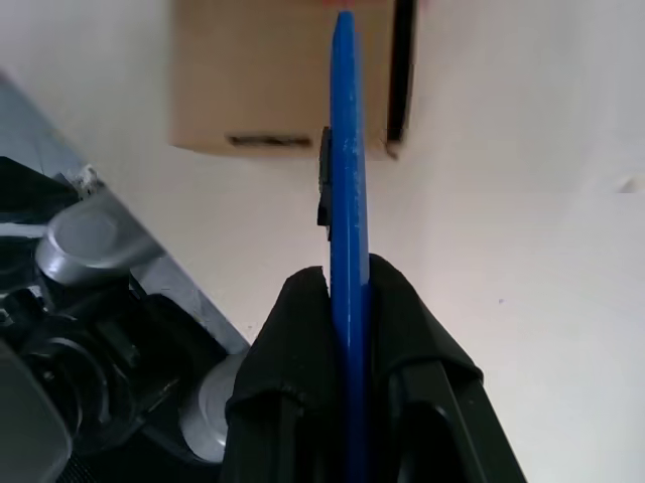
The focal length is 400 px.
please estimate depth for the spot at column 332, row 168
0.081 metres

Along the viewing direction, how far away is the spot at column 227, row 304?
0.246 metres

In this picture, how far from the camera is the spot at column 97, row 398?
0.349 metres

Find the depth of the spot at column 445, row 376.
0.058 metres

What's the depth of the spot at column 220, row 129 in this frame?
0.171 metres

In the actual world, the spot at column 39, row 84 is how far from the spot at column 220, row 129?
0.177 metres

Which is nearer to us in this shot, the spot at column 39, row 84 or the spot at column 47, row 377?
The spot at column 39, row 84

